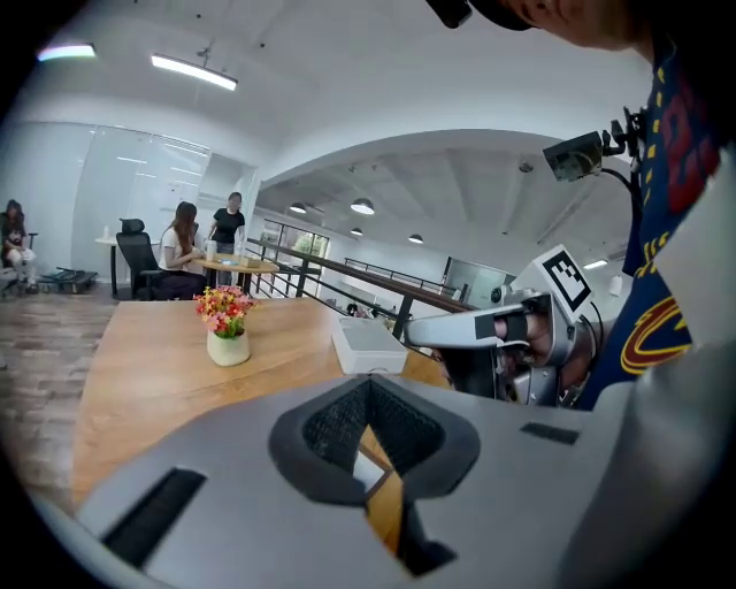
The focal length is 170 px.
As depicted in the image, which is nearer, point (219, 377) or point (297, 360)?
point (219, 377)

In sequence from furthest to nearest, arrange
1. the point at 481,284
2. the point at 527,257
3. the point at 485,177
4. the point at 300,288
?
the point at 481,284
the point at 527,257
the point at 485,177
the point at 300,288

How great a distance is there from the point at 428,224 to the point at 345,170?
349.8 cm

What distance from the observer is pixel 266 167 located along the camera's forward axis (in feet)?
8.240

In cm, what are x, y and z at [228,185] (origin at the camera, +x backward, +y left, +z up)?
(-241.6, 261.0, 197.5)

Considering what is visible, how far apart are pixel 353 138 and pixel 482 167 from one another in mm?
2809

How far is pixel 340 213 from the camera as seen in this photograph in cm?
615.3

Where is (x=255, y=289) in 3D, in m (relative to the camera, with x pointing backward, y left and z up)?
(-2.597, 1.868, 0.032)

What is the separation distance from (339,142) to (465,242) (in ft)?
17.525

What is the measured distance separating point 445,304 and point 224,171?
157.78 inches

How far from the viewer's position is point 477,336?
10.8cm

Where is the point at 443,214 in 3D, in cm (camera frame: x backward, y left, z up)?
(-521.2, -249.3, 254.7)

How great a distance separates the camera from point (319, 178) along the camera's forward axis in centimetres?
447.2

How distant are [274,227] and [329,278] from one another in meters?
2.948

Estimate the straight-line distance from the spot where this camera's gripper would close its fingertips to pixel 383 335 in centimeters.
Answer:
51.5

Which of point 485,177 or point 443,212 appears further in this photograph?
point 443,212

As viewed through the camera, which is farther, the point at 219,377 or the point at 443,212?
the point at 443,212

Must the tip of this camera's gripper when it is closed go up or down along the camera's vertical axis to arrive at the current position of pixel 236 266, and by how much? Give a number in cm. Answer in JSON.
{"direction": "up", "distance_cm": 28.8}

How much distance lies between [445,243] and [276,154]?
18.288 feet

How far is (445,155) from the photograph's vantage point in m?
2.674

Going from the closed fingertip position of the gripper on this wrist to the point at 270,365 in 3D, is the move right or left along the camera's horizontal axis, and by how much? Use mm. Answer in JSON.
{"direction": "left", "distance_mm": 270}

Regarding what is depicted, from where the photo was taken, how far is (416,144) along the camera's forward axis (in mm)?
1146

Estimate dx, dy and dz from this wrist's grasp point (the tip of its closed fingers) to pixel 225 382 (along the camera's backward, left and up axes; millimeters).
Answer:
(-190, 329, -153)

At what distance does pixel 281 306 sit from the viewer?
0.816 metres

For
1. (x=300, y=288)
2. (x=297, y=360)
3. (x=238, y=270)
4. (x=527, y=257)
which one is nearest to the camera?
(x=297, y=360)

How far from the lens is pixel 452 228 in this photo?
5532 mm

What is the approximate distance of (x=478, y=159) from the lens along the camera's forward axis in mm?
2426
